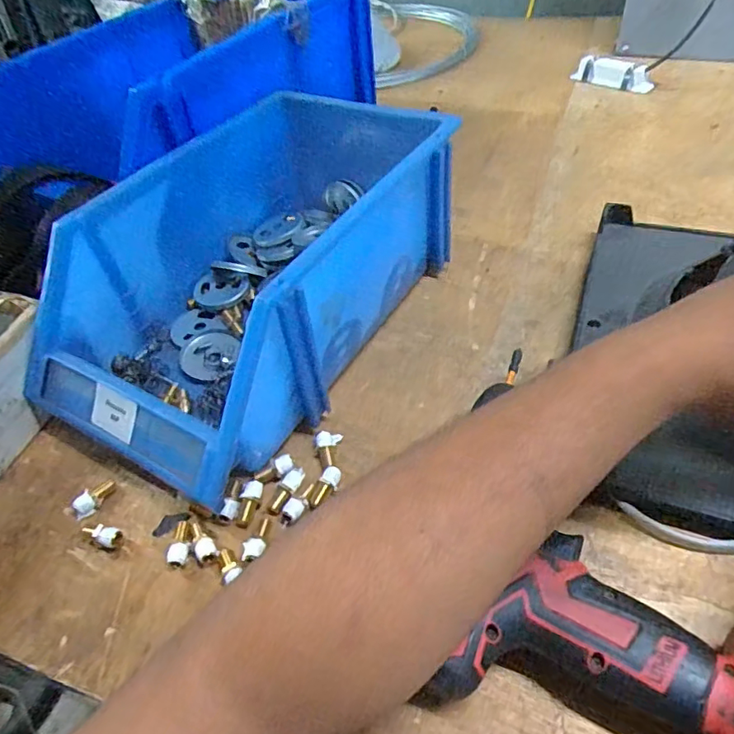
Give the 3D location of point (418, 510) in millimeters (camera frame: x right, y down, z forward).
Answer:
(21, 59, 218)

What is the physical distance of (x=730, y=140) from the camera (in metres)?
0.631

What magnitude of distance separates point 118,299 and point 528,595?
0.352m

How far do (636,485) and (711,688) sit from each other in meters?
0.126

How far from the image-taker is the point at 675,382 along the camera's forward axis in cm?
22.8

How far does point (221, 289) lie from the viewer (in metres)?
0.479

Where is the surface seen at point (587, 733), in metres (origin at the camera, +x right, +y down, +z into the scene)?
(0.105, 0.175, 0.255)

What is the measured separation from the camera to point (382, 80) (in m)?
0.830

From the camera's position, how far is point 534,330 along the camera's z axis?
44.3 centimetres

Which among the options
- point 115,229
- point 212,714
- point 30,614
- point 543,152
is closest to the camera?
point 212,714

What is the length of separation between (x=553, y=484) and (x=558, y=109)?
2.211 ft

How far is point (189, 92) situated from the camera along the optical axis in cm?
45.2

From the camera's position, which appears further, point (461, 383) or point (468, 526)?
point (461, 383)

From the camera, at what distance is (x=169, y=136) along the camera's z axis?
44.2 centimetres

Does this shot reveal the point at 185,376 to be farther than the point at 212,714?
Yes

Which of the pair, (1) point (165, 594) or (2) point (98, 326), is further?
(2) point (98, 326)

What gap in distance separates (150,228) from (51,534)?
0.233 m

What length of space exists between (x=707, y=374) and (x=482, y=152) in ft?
1.703

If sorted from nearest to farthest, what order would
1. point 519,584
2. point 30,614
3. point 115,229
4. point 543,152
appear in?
point 519,584 < point 30,614 < point 115,229 < point 543,152

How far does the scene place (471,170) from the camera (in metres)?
0.638

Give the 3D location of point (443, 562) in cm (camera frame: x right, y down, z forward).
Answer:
(3.0, 7.8, 21.2)

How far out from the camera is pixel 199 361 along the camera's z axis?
43.1 centimetres

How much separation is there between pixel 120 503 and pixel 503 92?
0.745 metres
